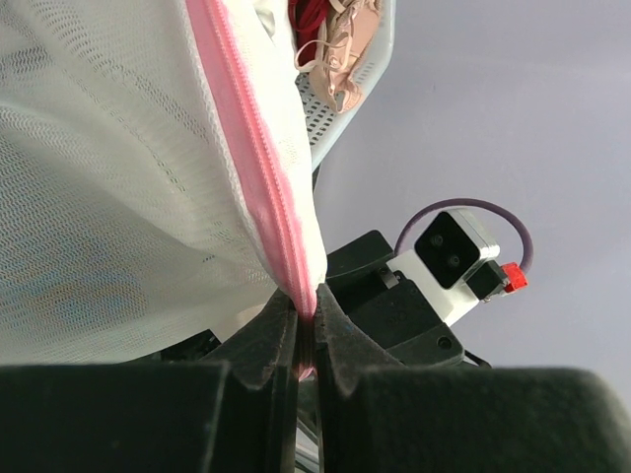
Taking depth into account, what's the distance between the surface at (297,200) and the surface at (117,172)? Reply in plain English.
About 8.0 cm.

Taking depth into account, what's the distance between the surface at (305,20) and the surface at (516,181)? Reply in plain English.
About 42.9 cm.

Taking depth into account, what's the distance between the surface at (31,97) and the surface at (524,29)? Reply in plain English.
About 76.5 cm.

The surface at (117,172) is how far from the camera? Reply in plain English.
That's 15.3 cm.

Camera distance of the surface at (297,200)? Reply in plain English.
That's 11.1 cm.

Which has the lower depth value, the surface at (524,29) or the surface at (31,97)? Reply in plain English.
The surface at (31,97) is closer to the camera.

